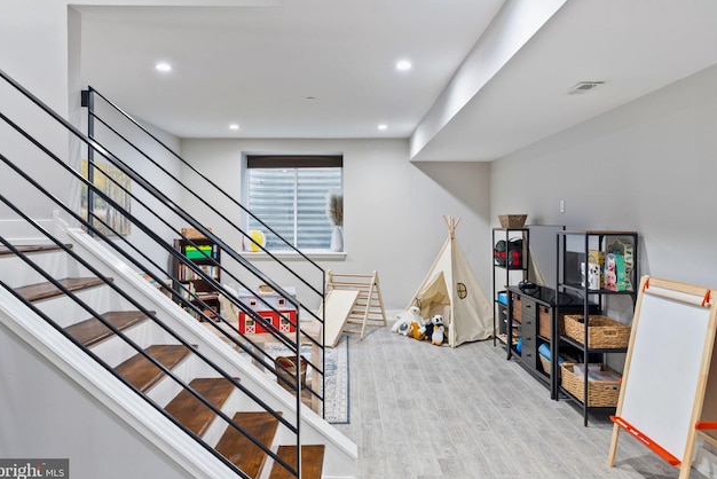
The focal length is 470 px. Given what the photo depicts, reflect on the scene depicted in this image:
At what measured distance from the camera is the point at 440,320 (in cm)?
539

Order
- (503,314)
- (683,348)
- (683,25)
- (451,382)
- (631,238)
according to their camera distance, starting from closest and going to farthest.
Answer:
(683,25) < (683,348) < (631,238) < (451,382) < (503,314)

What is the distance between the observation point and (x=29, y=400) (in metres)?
1.47

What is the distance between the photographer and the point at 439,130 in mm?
4364

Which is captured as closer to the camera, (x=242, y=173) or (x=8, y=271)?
(x=8, y=271)

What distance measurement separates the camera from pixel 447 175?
6605 mm

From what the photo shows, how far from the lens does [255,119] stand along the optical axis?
5.34 meters

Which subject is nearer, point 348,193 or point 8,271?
point 8,271

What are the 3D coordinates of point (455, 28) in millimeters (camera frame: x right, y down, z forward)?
(588, -1284, 2835)

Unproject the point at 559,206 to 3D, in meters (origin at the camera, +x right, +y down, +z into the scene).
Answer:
(1.90, -0.31, 4.40)

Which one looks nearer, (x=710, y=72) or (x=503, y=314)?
(x=710, y=72)

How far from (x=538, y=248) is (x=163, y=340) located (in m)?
3.60

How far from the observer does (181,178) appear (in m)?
6.56

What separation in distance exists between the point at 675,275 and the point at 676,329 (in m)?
0.55

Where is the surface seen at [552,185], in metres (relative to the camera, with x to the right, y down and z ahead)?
(1.89, -0.53, 4.55)

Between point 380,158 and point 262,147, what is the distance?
1668 mm

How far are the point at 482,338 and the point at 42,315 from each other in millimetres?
4782

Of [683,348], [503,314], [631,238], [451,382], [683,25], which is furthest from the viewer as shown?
[503,314]

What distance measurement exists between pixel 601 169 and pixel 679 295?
146 cm

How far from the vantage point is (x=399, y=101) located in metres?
4.54

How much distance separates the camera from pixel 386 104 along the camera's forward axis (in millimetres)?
4663

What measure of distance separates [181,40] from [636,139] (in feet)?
10.4

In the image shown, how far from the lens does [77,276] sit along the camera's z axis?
8.22 feet
